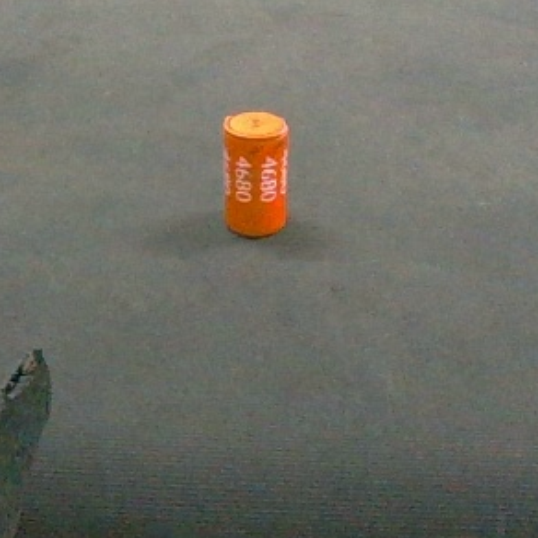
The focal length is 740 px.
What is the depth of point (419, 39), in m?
0.976
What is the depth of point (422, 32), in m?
1.001
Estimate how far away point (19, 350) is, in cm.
42.5
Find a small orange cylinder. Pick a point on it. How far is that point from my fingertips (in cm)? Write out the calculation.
Where the fingertips would meet: at (340, 359), depth ≈ 10.1 cm
Small orange cylinder: at (255, 137), depth ≈ 50.1 cm
Ahead = object depth − fingertip depth = 50.1 − 10.1 = 40.0 cm
Right of the fingertips ≈ -2.3 cm
Down from the fingertips ≈ -6.0 cm
Total distance = √(ahead² + right² + down²) = √(40.0² + (-2.3)² + (-6.0)²) = 40.5 cm
